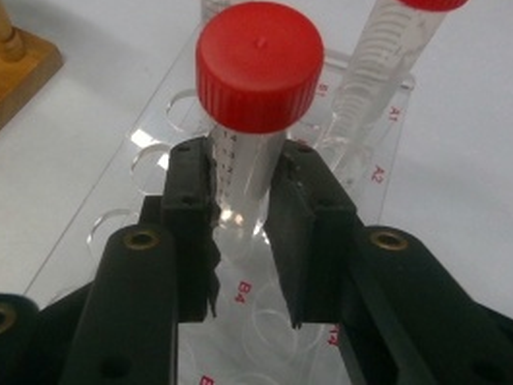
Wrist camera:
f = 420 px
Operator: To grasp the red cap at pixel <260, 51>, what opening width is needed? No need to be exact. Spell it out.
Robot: Fifteen millimetres
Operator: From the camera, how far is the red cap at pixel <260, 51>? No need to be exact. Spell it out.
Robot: Fifty-four millimetres
